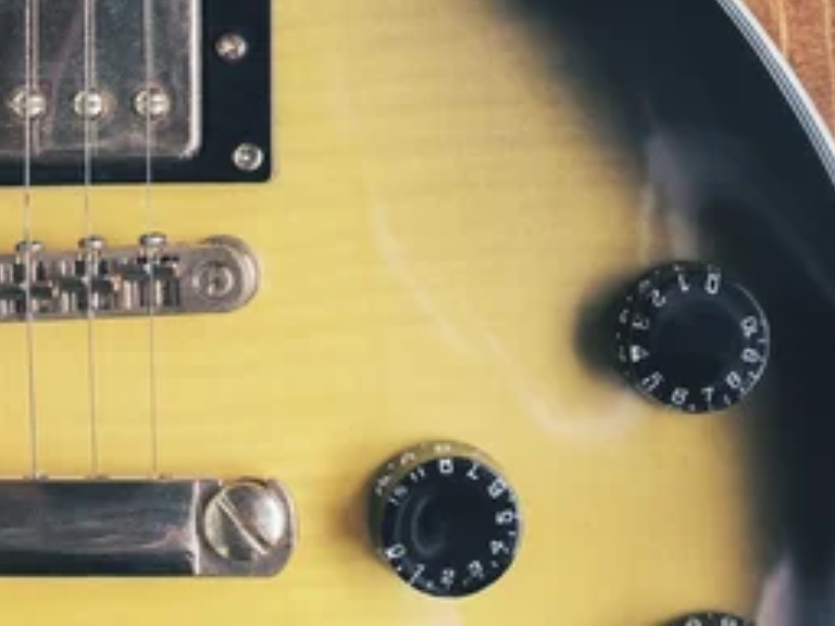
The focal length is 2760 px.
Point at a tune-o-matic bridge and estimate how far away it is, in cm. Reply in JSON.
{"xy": [14, 288], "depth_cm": 49.2}
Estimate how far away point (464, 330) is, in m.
0.490
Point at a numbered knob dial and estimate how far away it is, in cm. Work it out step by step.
Pixel: (693, 337)
Edges: (624, 301), (761, 376)
Size in the image = sqrt((761 - 624)^2 + (376 - 301)^2) = 156 px
True size: about 2.7 cm
Distance = focal length * true size / size in the image = 2760 * 2.7 / 156 = 47.8 cm
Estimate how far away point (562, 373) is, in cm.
48.8
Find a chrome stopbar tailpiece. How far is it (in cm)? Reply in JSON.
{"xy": [8, 529], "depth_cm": 47.9}
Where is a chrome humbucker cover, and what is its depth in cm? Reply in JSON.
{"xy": [8, 53], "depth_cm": 49.3}
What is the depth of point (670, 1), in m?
0.491
